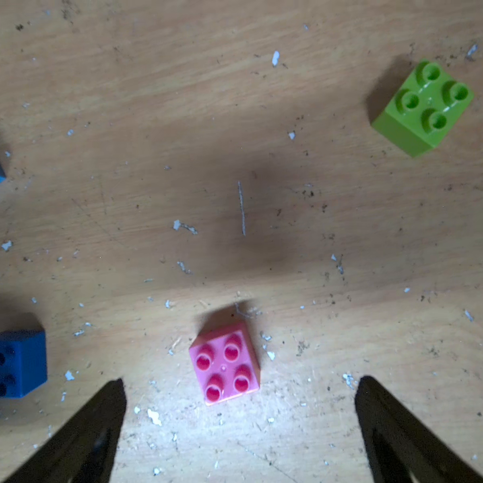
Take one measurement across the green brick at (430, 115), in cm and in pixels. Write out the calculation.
Actual size: about 3.1 cm
Opposite edges: (398, 90), (449, 130)
Size in pixels = sqrt((449 - 398)^2 + (130 - 90)^2) = 65 px
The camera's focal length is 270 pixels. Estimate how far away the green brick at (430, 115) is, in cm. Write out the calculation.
Distance = focal length * actual size / size in pixels = 270 * 3.1 / 65 = 12.9 cm
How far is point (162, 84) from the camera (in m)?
0.172
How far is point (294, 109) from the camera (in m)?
0.163
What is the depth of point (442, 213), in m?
0.154
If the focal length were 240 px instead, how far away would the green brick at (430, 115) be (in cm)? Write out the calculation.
Distance = focal length * actual size / size in pixels = 240 * 3.1 / 65 = 11.4 cm
